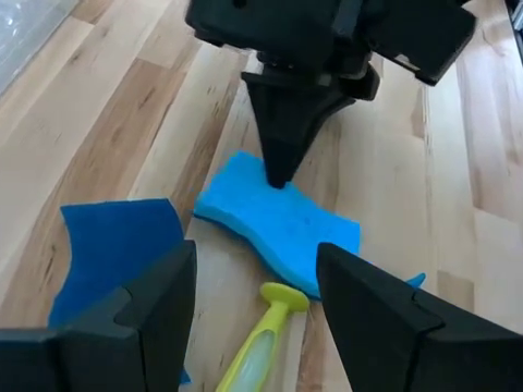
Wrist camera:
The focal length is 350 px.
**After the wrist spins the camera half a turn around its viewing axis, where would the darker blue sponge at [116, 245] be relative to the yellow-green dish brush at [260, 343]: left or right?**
Right.

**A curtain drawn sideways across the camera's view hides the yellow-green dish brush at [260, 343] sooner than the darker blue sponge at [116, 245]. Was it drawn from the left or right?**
Right.

